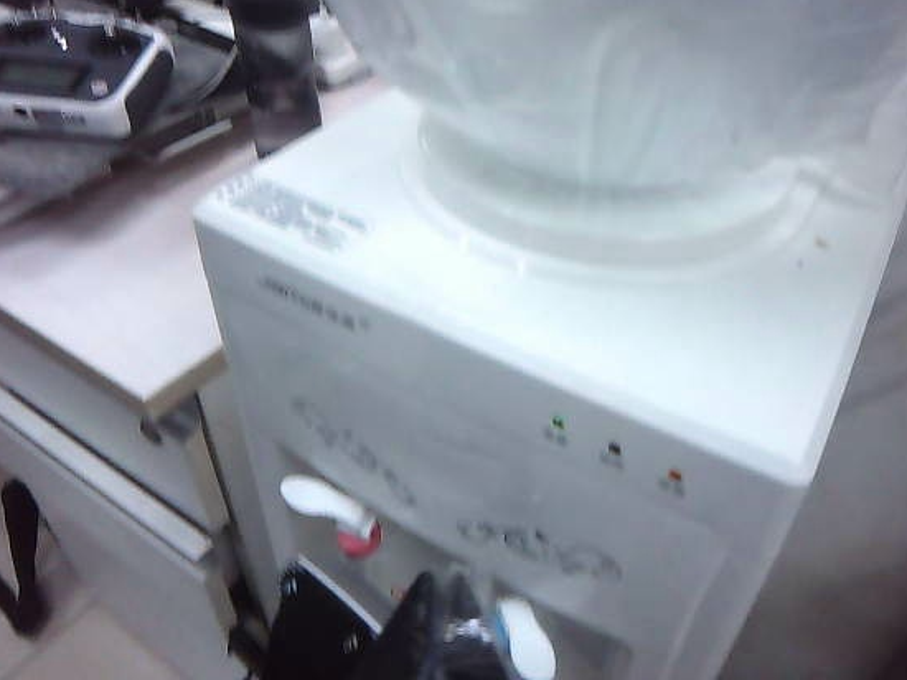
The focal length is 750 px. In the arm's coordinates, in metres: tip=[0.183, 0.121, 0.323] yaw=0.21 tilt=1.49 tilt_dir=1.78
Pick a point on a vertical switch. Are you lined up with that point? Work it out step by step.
Vertical switch: pixel (526, 644)
Where the gripper would land, going straight down: below the image
Error right in the image ≈ 0.018 m
Error up in the image ≈ 0.133 m
Image right, in the arm's axes = (cos(yaw), sin(yaw)) = (cos(0.21), sin(0.21)) = (0.978, 0.208)
Image up, in the arm's axes = (-sin(yaw), cos(yaw)) = (-0.208, 0.978)
Move = error right × image right + error up × image up = 0.018 × (0.978, 0.208) + 0.133 × (-0.208, 0.978) = (-0.010, 0.134) m
Target = tip + move = (0.183, 0.121) + (-0.010, 0.134) = (0.173, 0.255) m
Length of the move = √((-0.010)² + 0.134²) = 0.134 m
Lined up (within 0.02 m)? 0.134 ≥ 0.02, so no
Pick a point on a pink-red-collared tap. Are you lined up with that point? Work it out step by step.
Pink-red-collared tap: pixel (338, 517)
Where the gripper would land, going straight down: below the image
Error right in the image ≈ -0.087 m
Error up in the image ≈ 0.204 m
Image right, in the arm's axes = (cos(yaw), sin(yaw)) = (cos(0.21), sin(0.21)) = (0.978, 0.208)
Image up, in the arm's axes = (-sin(yaw), cos(yaw)) = (-0.208, 0.978)
Move = error right × image right + error up × image up = -0.087 × (0.978, 0.208) + 0.204 × (-0.208, 0.978) = (-0.128, 0.181) m
Target = tip + move = (0.183, 0.121) + (-0.128, 0.181) = (0.055, 0.302) m
Length of the move = √((-0.128)² + 0.181²) = 0.222 m
Lined up (within 0.02 m)? 0.222 ≥ 0.02, so no
